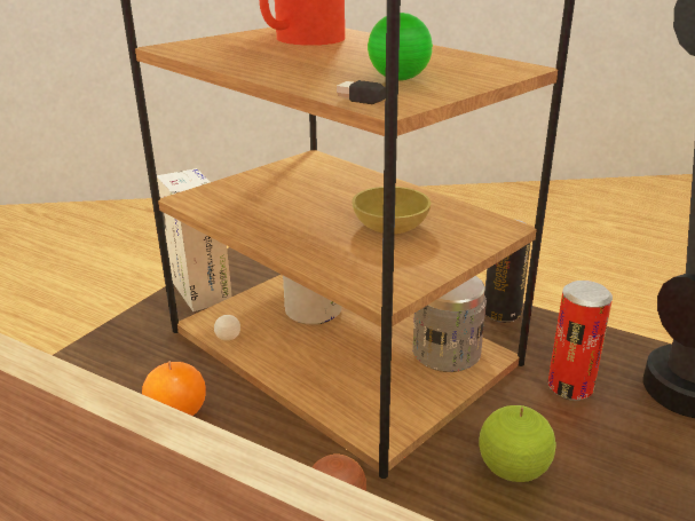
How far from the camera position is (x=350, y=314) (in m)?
0.922

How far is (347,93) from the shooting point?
560 mm

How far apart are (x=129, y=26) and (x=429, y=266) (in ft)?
1.307

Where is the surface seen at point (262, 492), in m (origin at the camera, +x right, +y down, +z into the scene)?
(-0.033, 0.091, 0.272)

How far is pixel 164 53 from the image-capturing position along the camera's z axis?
2.368 feet

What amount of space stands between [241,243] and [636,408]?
478mm

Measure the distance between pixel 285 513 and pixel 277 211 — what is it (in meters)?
0.551

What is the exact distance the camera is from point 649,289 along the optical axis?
7.993 feet

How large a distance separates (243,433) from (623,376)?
45.4cm

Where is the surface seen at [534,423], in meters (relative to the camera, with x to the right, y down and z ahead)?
(0.179, 0.156, 0.650)

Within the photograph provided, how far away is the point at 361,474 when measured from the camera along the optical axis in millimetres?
627

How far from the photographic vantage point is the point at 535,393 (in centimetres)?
79.1

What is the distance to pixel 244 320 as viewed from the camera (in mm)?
914

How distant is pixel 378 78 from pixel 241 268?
504mm

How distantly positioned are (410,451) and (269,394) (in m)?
0.182

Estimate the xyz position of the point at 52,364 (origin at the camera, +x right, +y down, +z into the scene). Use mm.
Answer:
(-145, 51, 347)

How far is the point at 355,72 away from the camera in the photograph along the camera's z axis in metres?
0.651

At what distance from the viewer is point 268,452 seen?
0.952ft
